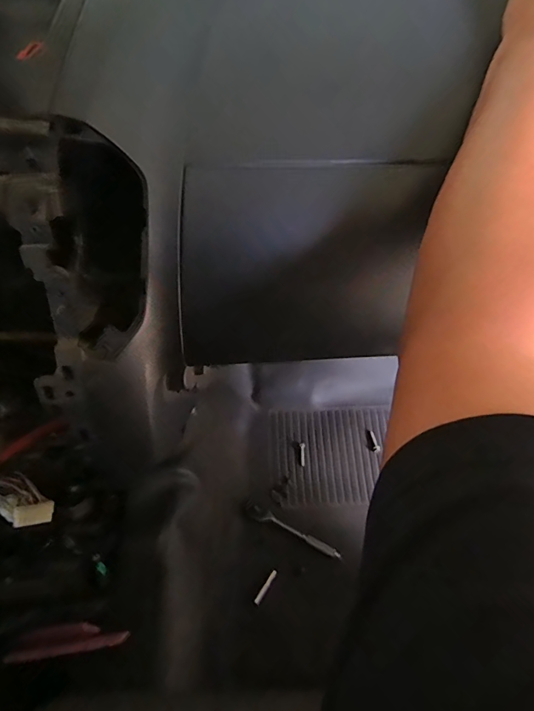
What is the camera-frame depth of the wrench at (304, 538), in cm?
84.1
